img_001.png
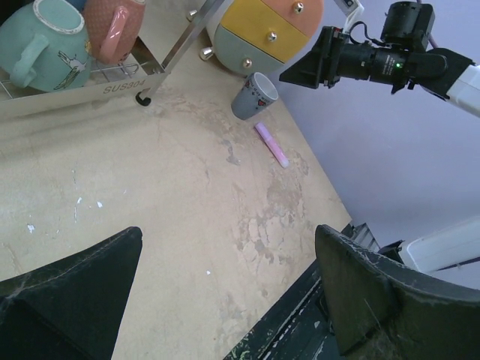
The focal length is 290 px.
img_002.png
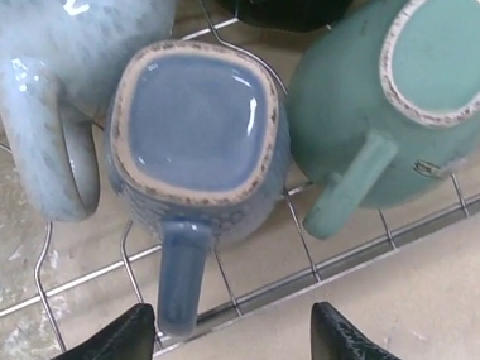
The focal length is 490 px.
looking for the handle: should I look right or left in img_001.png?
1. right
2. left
2
